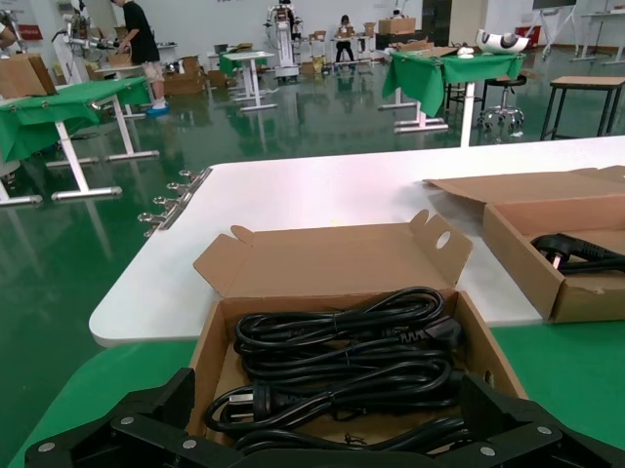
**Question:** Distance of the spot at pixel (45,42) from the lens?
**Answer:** Approximately 210.6 in.

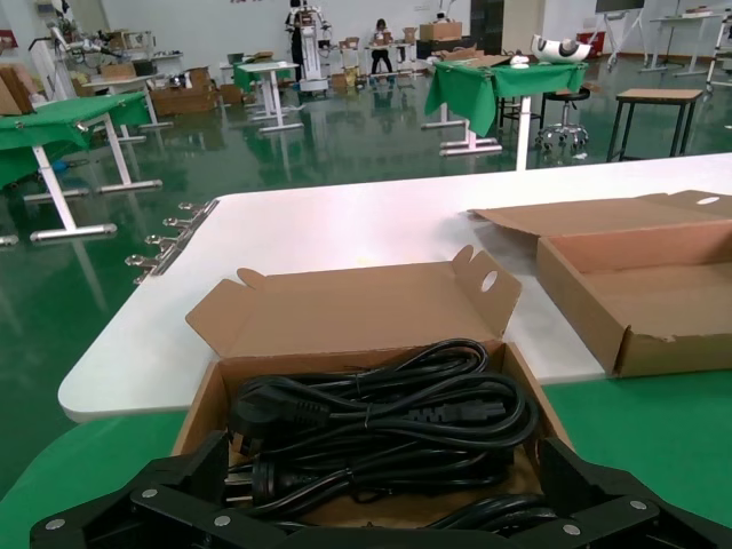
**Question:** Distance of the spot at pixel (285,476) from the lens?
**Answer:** Approximately 11.2 in.

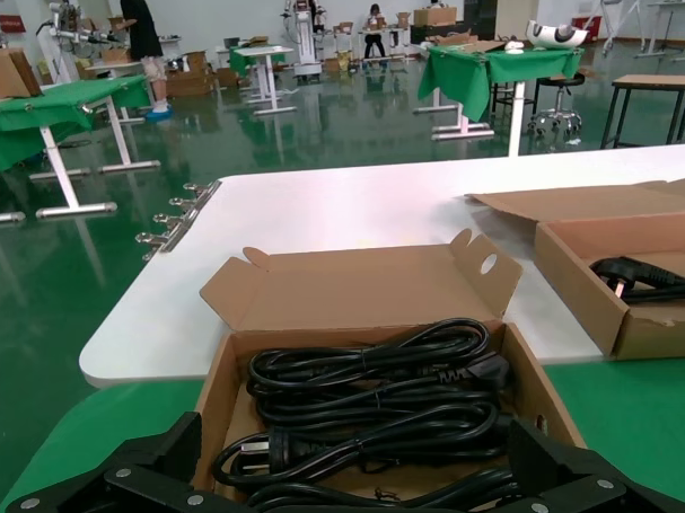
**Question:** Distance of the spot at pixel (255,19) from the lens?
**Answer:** Approximately 248.8 in.

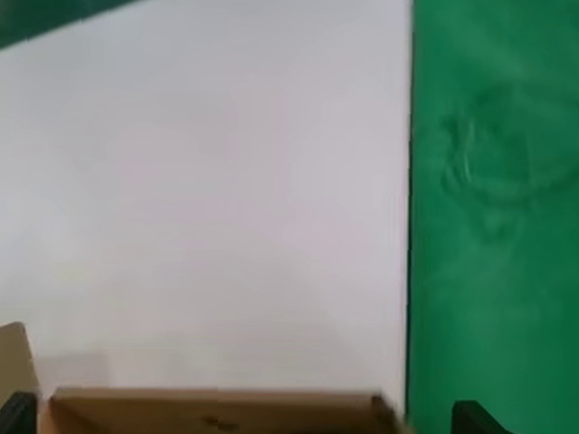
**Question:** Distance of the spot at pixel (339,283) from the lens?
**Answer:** Approximately 13.7 in.

